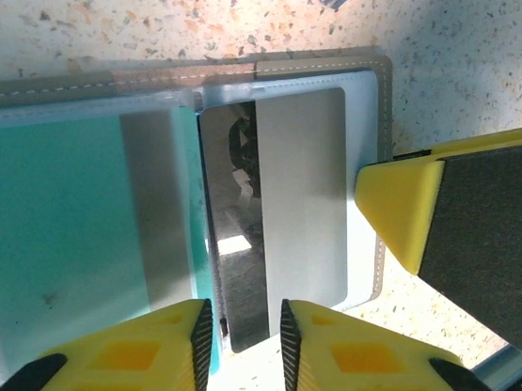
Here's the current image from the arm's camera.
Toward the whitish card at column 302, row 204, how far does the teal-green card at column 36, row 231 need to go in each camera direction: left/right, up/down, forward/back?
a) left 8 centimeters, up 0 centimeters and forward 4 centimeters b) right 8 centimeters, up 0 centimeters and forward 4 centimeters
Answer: b
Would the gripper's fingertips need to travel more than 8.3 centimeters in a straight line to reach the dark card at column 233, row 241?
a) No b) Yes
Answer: a
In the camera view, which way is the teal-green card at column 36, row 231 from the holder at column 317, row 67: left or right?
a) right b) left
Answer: b
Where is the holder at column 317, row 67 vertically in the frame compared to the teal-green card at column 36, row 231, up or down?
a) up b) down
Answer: a
